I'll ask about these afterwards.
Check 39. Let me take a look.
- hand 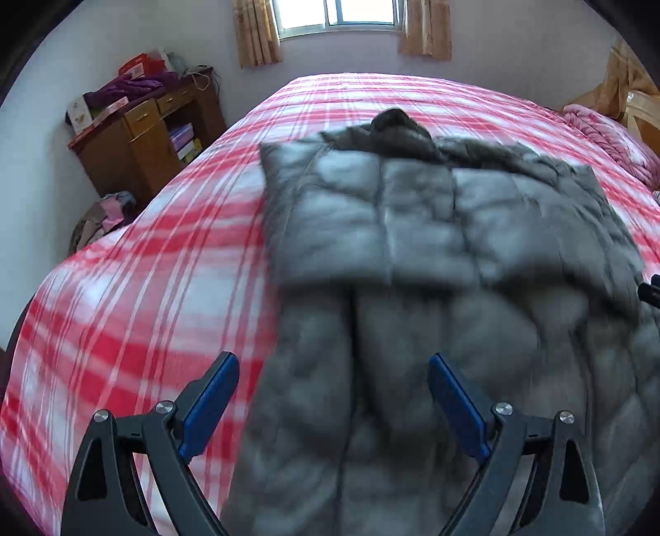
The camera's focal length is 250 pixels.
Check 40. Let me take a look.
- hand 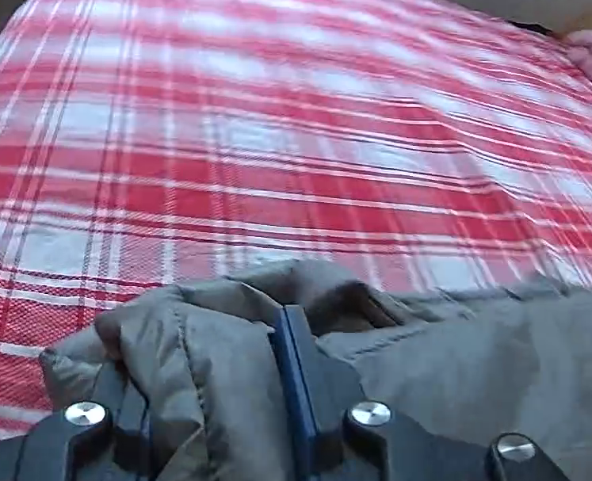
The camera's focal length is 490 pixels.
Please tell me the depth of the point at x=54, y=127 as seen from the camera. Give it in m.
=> 0.396 m
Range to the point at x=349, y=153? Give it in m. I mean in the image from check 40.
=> 0.509 m
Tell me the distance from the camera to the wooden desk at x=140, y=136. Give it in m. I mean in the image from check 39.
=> 0.913 m
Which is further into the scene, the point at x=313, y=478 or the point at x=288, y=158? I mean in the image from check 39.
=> the point at x=288, y=158
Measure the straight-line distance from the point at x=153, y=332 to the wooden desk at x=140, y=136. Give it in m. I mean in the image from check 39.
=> 1.452 m
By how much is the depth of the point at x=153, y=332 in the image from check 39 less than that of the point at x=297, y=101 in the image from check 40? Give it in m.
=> 0.392 m
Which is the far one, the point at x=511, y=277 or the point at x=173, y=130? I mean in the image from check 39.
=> the point at x=173, y=130
